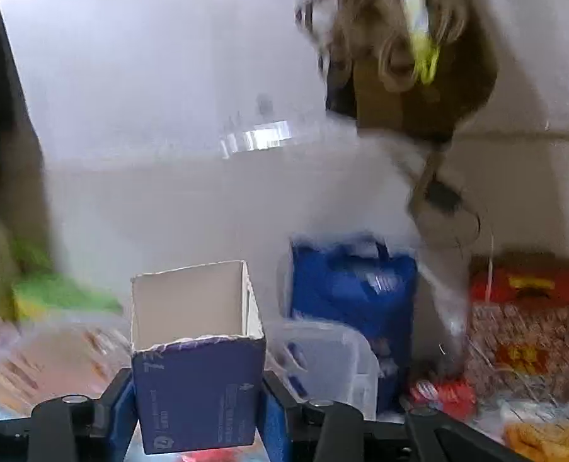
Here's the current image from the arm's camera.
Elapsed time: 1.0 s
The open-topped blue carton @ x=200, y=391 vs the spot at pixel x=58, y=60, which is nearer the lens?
The open-topped blue carton @ x=200, y=391.
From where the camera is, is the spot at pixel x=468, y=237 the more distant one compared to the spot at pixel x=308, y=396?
Yes.
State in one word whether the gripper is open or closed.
Closed
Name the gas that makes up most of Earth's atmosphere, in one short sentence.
Nitrogen makes up most of Earth's atmosphere.
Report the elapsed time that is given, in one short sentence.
The elapsed time is 1.0 s.
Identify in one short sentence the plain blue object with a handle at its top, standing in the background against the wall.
It looks like a blue bag.
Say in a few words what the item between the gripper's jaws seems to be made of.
Thin cardboard
